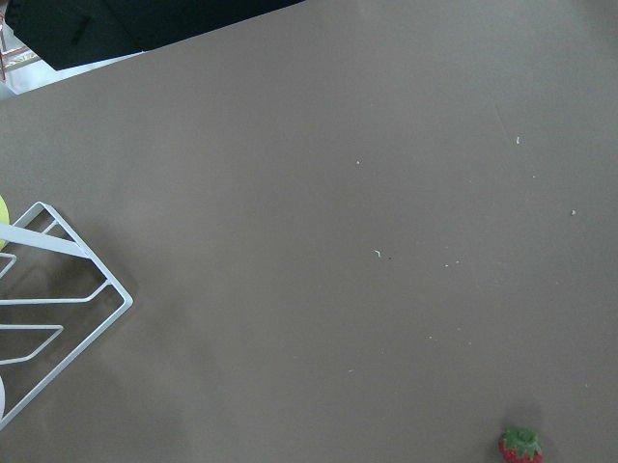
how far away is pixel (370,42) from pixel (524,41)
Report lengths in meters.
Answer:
~0.147 m
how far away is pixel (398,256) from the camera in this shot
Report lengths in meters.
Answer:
~0.399 m
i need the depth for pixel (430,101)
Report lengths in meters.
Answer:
~0.423 m
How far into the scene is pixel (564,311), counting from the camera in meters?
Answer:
~0.382 m
